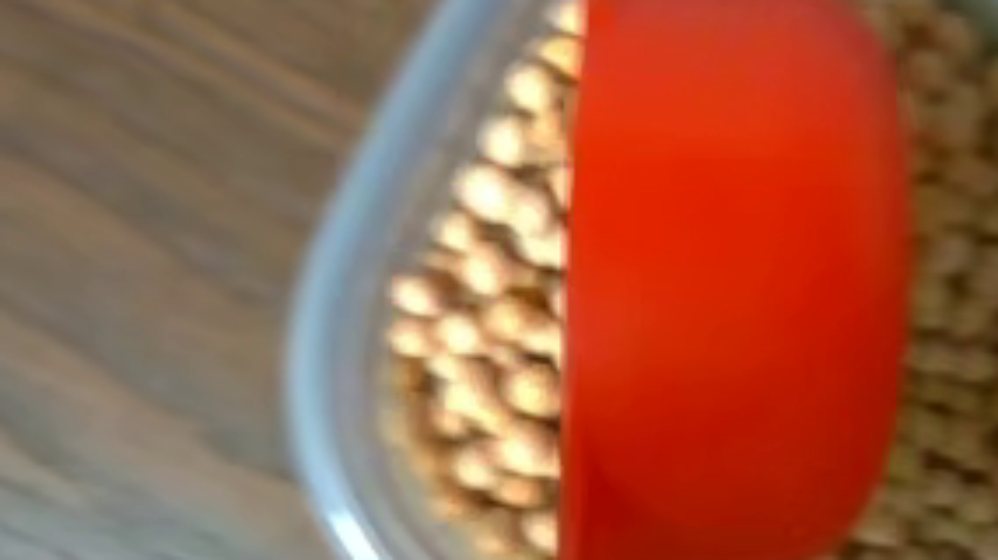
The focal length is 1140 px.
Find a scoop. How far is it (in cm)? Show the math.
Pixel: (744, 159)
Edge pixels: (564, 389), (896, 407)
Size in the image = √((896 − 564)² + (407 − 389)²) = 332 px
True size ≈ 3.0 cm
Depth = focal length × true size ÷ size in the image = 1140 × 3.0 ÷ 332 = 10.3 cm
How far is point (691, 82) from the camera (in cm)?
9.8
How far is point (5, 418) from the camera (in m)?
0.207
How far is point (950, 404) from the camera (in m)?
0.164
